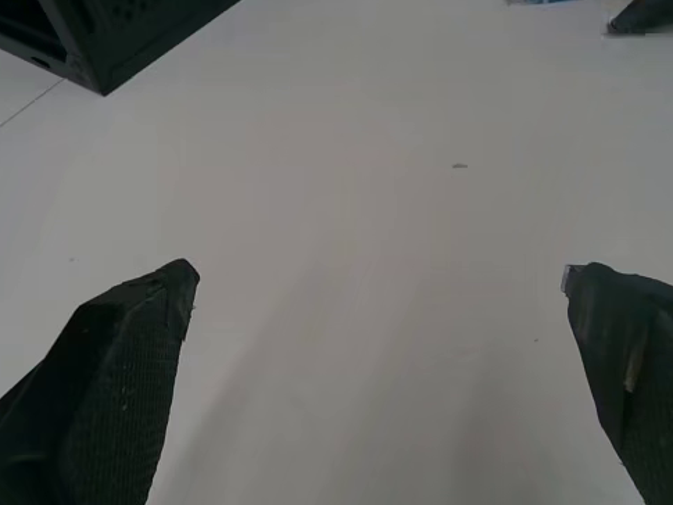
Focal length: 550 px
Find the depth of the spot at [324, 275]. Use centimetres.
about 19.7 cm
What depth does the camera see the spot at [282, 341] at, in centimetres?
about 18.1 cm
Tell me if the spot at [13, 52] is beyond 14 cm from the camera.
yep
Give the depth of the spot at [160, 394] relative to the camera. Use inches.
about 3.3 in
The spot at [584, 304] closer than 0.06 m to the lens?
nope
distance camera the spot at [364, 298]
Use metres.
about 0.188 m
